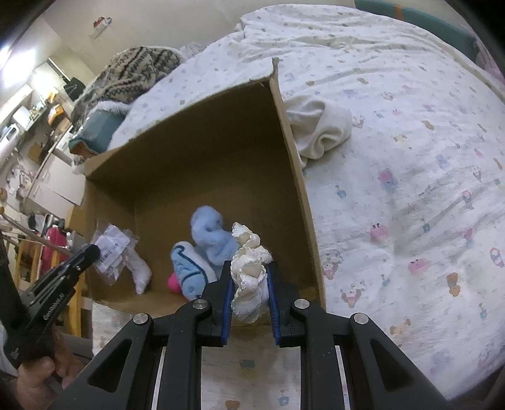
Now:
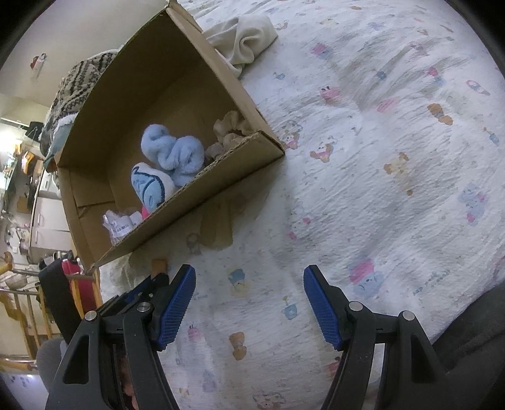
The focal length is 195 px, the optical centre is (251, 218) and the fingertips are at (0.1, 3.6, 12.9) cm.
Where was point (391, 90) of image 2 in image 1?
[428, 245]
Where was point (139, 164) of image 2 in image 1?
[183, 244]
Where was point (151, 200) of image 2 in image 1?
[191, 289]
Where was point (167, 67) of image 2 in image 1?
[238, 136]
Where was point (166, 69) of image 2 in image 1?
[237, 137]
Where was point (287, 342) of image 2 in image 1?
out of view
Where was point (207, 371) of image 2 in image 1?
out of view
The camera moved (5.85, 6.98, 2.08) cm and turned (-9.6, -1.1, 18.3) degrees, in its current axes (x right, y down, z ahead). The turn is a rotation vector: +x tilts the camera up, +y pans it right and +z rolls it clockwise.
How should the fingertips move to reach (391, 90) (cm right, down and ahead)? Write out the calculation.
In image 1: (428, 245)
Lens distortion: too large to triangulate
Depth by eye: about 12.0 cm
Right of the camera: about 13.7 cm
Down from the camera: about -12.6 cm
Offset = (right, down, depth) - fingertips = (13.7, -12.6, 12.0) - (0.1, 3.6, 12.9) = (13.6, -16.2, -0.9) cm
If I closed now, would that point be between the fingertips? no
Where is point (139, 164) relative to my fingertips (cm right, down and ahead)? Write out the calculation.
In image 1: (183, 244)
Lens distortion: too large to triangulate
Depth by eye: about 17.1 cm
Right of the camera: about -11.6 cm
Down from the camera: about -5.6 cm
Offset = (right, down, depth) - fingertips = (-11.6, -5.6, 17.1) - (0.1, 3.6, 12.9) = (-11.7, -9.2, 4.2) cm
If I closed now, would that point be between the fingertips? no
